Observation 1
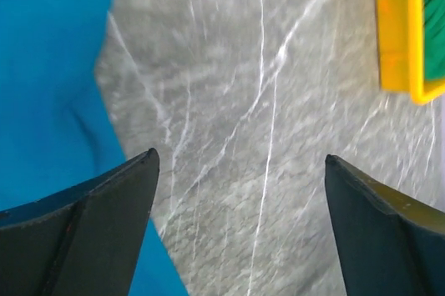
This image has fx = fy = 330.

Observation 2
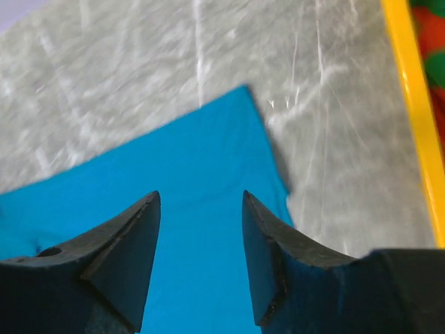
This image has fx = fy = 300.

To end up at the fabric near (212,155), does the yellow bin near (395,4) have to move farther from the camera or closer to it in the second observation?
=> farther
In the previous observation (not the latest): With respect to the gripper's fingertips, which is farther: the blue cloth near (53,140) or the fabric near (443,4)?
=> fabric
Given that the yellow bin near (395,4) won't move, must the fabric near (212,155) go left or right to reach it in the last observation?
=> right
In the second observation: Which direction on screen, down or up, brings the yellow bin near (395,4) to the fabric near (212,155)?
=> down
